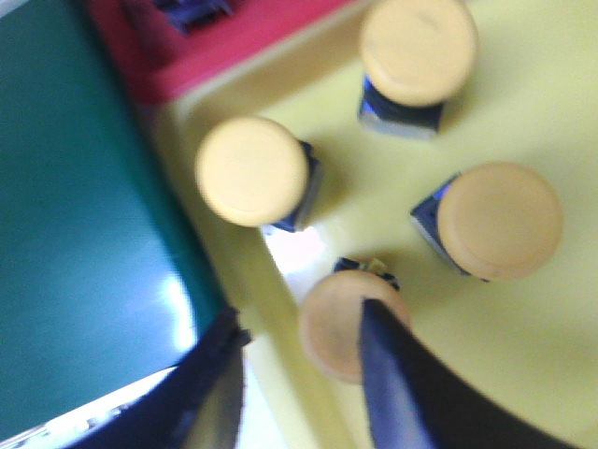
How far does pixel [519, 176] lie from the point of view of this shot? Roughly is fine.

approx. 15cm

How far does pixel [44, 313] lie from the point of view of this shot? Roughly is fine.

approx. 17cm

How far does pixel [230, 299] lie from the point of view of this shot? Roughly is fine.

approx. 19cm

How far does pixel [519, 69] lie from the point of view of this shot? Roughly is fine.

approx. 22cm

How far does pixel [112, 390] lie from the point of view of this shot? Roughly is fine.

approx. 17cm

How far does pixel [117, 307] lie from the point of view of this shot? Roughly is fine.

approx. 17cm

